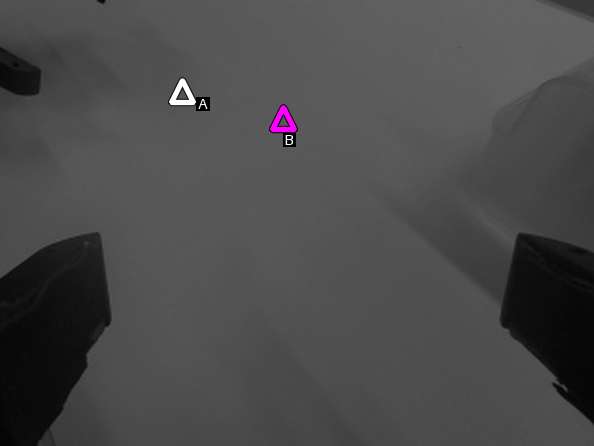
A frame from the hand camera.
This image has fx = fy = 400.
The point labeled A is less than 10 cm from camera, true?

no

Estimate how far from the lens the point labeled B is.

28.2 cm

